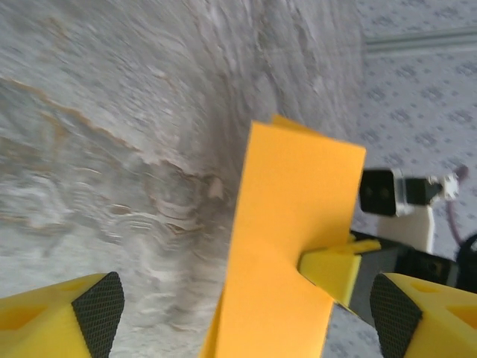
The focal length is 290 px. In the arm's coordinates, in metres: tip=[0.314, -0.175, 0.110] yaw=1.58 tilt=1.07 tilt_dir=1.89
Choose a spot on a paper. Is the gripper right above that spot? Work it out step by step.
Paper: pixel (291, 239)
Where the gripper would land: (72, 233)
Offset right in the picture ≈ 0.112 m
Offset up in the picture ≈ -0.027 m
Picture right, in the arm's axes = (cos(yaw), sin(yaw)) = (cos(1.58), sin(1.58)) = (-0.009, 1.000)
Picture up, in the arm's axes = (-sin(yaw), cos(yaw)) = (-1.000, -0.009)
Move = offset right * picture right + offset up * picture up = 0.112 * (-0.009, 1.000) + (-0.027) * (-1.000, -0.009) = (0.026, 0.112) m
Goal = tip + move = (0.314, -0.175) + (0.026, 0.112) = (0.340, -0.063) m
Distance to move = sqrt(0.026^2 + 0.112^2) = 0.115 m
Lined up (within 0.02 m)? 0.115 >= 0.02, so no
